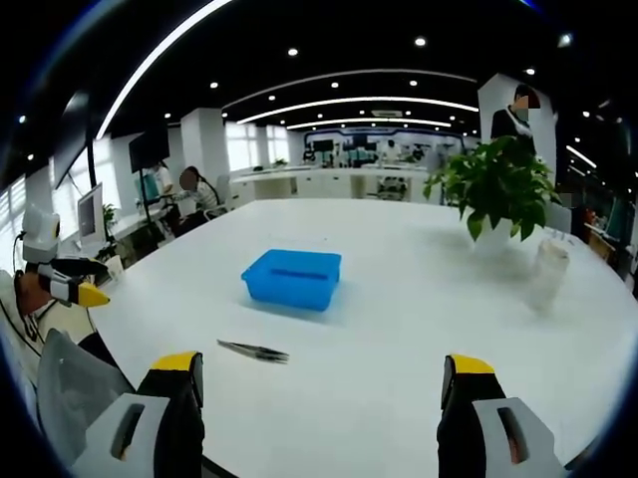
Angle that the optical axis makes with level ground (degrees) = 23
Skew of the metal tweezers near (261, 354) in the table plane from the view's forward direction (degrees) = 72
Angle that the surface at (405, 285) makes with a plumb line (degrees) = 90
